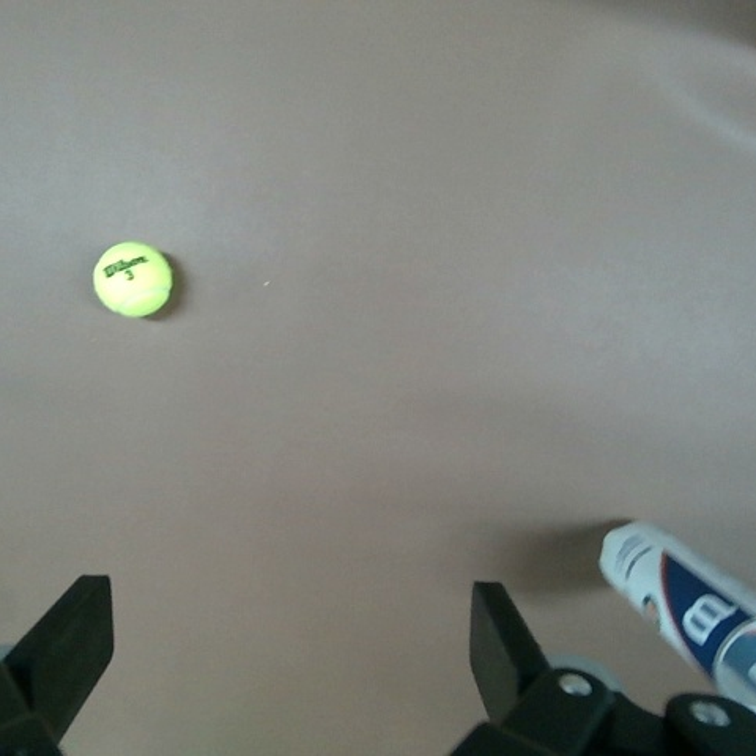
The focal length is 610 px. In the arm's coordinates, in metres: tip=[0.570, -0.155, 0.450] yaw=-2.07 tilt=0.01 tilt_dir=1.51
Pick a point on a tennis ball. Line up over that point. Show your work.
Tennis ball: at (131, 274)
Going straight down, the gripper lands at: (324, 405)
Offset right in the image ≈ -0.168 m
Offset up in the image ≈ 0.129 m
Image right, in the arm's axes = (cos(yaw), sin(yaw)) = (cos(-2.07), sin(-2.07)) = (-0.479, -0.878)
Image up, in the arm's axes = (-sin(yaw), cos(yaw)) = (0.878, -0.479)
Move = offset right * image right + offset up * image up = -0.168 * (-0.479, -0.878) + 0.129 * (0.878, -0.479) = (0.194, 0.086) m
New position = tip + move = (0.570, -0.155) + (0.194, 0.086) = (0.764, -0.069) m
Length of the move = sqrt(0.194^2 + 0.086^2) = 0.212 m
Lined up already (within 0.02 m)? 0.212 >= 0.02, so no
